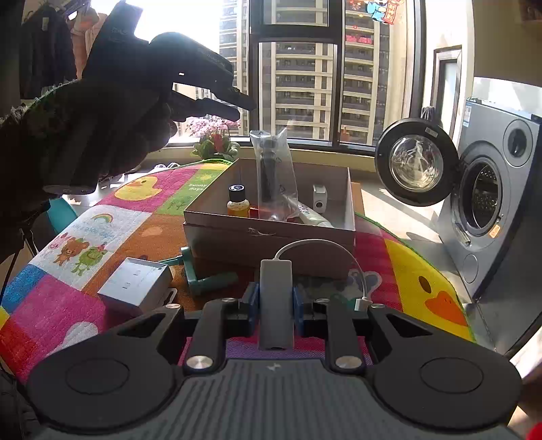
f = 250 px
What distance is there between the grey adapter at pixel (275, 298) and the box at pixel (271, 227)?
around 5.4 in
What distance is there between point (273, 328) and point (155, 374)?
around 2.9 in
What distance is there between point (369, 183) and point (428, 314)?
around 70.6 in
